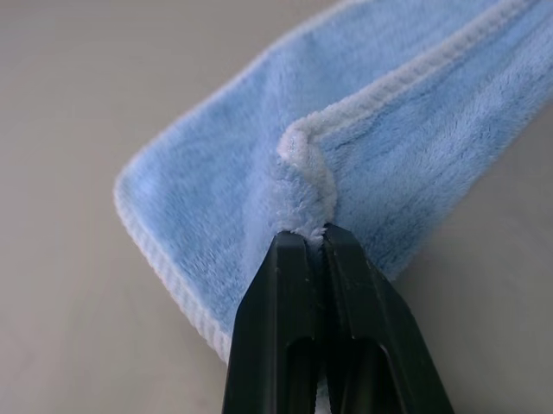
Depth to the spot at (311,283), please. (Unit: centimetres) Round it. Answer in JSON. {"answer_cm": 7}
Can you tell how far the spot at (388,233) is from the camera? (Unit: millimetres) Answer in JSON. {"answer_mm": 105}
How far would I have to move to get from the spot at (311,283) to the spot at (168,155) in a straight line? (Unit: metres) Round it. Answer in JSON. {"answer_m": 0.09}
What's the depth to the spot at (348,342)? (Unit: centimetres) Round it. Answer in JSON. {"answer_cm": 6}
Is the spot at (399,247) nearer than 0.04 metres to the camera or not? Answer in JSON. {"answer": false}
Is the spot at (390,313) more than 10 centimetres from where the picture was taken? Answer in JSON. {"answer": false}
